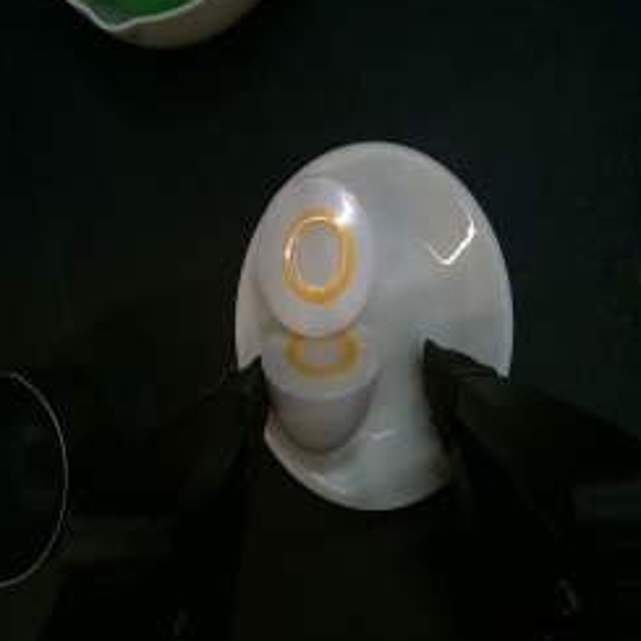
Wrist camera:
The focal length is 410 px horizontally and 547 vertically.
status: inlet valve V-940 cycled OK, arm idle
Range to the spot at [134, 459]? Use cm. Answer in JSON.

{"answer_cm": 8.6}

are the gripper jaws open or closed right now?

The gripper is open, with a clear gap between its jaws.

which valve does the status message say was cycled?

Valve V-940

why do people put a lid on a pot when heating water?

A lid traps heat and steam, so the water boils sooner and uses less energy.

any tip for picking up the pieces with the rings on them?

Grip them gently by their sides, since they look smooth and could slip.

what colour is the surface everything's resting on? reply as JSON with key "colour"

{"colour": "black"}

